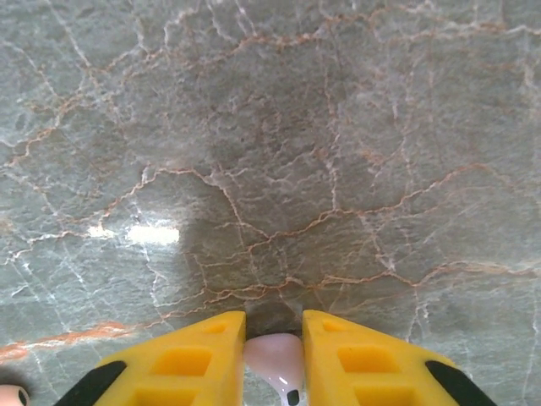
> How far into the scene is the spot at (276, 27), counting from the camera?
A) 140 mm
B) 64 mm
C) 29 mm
B) 64 mm
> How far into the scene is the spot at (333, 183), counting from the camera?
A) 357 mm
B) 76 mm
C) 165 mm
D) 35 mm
B) 76 mm
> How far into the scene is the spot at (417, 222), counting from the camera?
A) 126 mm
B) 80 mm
B) 80 mm
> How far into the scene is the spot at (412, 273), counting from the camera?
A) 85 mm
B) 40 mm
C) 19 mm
A) 85 mm
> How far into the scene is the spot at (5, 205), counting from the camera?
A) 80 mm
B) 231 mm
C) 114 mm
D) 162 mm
A) 80 mm
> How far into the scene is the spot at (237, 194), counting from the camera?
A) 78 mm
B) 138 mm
A) 78 mm
